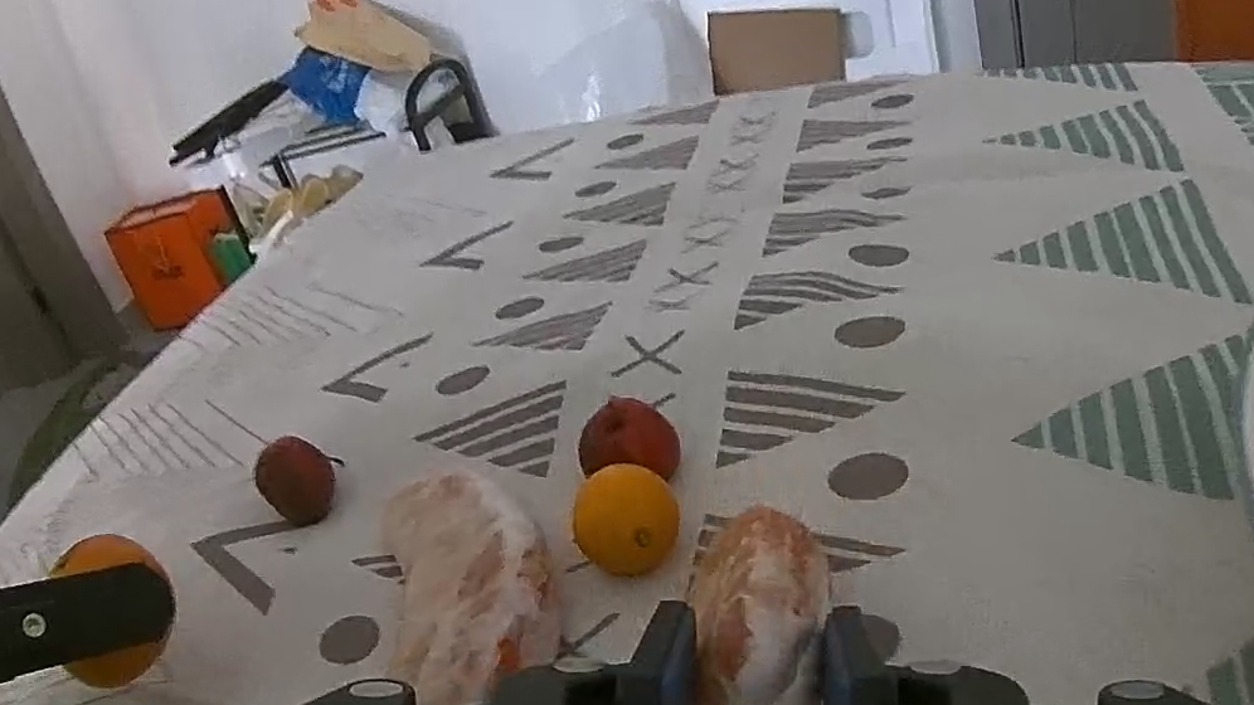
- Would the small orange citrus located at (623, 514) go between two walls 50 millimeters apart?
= Yes.
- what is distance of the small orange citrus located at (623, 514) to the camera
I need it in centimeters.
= 20.6
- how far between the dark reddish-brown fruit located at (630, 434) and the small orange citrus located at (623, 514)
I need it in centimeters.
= 2.9
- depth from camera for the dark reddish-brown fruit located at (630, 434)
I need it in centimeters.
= 22.9
